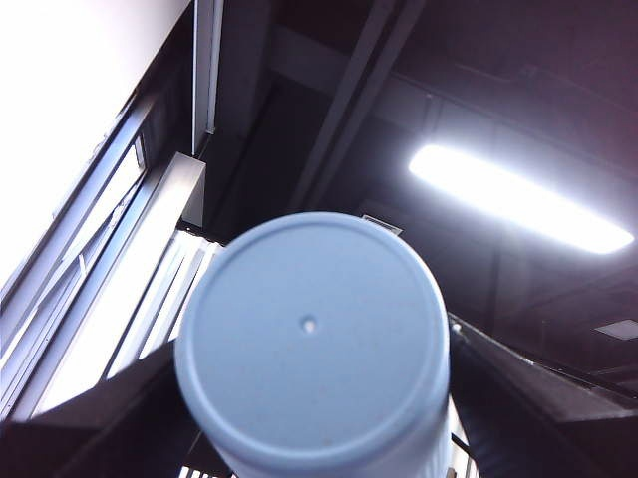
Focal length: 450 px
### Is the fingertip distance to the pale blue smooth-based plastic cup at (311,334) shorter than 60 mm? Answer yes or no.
yes

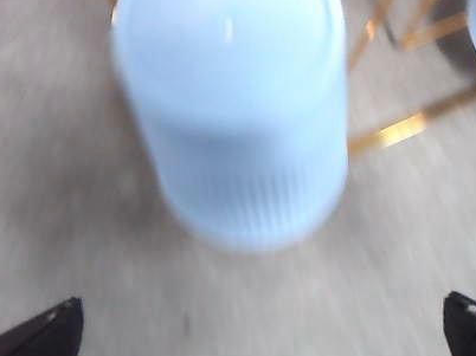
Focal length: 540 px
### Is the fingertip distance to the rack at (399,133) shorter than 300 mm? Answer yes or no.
yes

